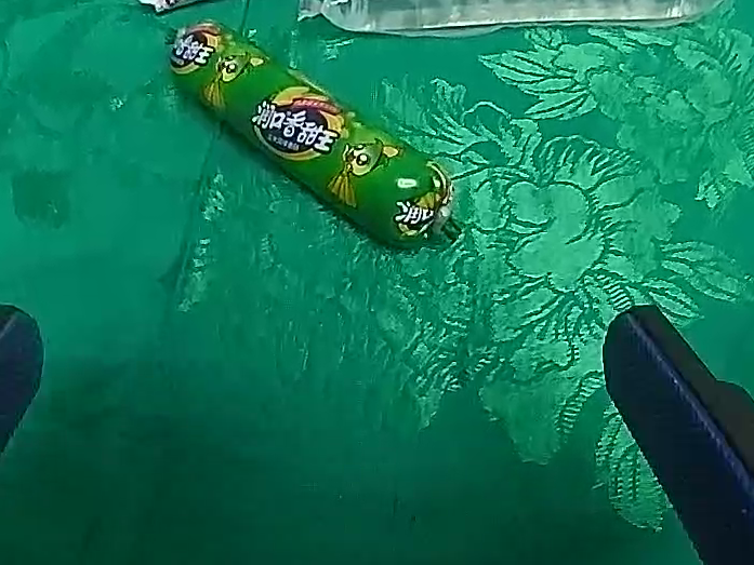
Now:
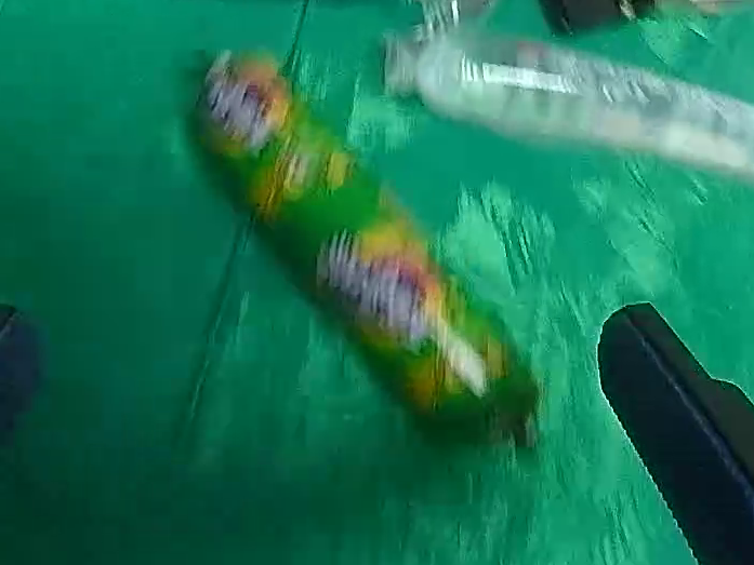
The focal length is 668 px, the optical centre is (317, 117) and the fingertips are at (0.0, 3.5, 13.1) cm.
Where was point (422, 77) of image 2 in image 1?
[326, 8]
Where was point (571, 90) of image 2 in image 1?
out of view
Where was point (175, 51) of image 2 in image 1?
[158, 42]
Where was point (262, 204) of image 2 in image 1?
[216, 104]
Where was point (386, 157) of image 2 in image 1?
[317, 70]
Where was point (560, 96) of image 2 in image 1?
out of view
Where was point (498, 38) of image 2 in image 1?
out of view
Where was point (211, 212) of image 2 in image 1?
[193, 131]
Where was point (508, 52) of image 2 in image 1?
out of view
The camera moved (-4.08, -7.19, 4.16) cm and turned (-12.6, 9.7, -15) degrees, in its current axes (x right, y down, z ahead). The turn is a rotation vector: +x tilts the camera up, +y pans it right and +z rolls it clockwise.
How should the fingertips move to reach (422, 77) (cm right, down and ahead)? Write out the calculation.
Match in image 1: (326, 8)
Lens distortion: small
Corrected for the turn = (326, 8) rotated by (12.6, -9.7, 15) degrees = (260, -160)
Shift in y = -160 − 77 = -237 px
Pixels from centre = -160 − 117 = -277 px
Depth = (focal length × move down − pixels from centre × move ahead) ÷ shift = (668 × (-7.19) − (-277) × 4.16) ÷ (-237) = (-4802.92 − (-1152.32)) ÷ (-237) = -3650.6 ÷ (-237) = 15.4 cm
Right of the camera = (x − centre x) × depth ÷ focal length = (422 − 317) × 15.4 ÷ 668 = 2.4 cm
Down from the camera = (y − centre y) × depth ÷ focal length = (77 − 117) × 15.4 ÷ 668 = -0.9 cm
From the fingertips = (right, down, depth) − fingertips = (2.4, -0.9, 15.4) − (0.0, 3.5, 13.1) = (2.4, -4.4, 2.3) cm
Between the fingers? no
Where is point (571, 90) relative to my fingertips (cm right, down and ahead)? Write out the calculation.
Match in image 1: out of view, so can't triangulate
Estimated depth ≈ 16.2 cm
Right of the camera ≈ 6.5 cm
Down from the camera ≈ -0.7 cm
From the fingertips = (right, down, depth) − fingertips = (6.5, -0.7, 16.2) − (0.0, 3.5, 13.1) = (6.5, -4.2, 3.1) cm
Between the fingers? no
